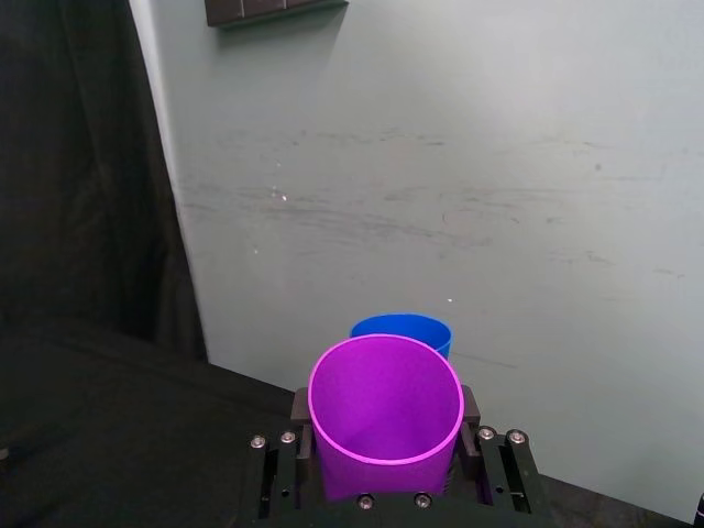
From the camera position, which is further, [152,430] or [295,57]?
[295,57]

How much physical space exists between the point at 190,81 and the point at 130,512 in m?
0.76

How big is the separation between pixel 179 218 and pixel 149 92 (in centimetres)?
26.6

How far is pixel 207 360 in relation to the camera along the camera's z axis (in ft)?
3.50

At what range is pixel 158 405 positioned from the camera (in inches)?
19.77

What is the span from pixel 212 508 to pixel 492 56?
0.59 meters

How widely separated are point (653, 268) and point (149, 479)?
59.7cm

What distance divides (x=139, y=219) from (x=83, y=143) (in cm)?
17.6

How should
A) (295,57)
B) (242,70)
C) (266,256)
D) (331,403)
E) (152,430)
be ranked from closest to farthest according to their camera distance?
(331,403), (152,430), (295,57), (242,70), (266,256)

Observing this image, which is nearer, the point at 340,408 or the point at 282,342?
the point at 340,408

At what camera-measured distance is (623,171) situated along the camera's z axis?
1.672 ft

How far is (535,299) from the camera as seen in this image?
1.989 ft

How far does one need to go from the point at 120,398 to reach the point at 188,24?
68.0 centimetres

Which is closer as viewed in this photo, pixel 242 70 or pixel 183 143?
pixel 242 70

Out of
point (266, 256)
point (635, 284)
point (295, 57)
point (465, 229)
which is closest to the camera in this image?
point (635, 284)

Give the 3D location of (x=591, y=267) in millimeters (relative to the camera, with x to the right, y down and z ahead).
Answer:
(310, 4, 556)

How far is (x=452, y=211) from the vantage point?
635 mm

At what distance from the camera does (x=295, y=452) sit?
0.14 meters

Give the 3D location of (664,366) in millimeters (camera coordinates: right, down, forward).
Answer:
(397, 129, 543)

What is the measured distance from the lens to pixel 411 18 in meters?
0.59

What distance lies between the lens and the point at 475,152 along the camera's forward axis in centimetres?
59.5

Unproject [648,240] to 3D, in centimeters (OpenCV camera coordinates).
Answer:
(35.6, -3.0, 51.4)

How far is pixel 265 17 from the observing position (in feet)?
2.21
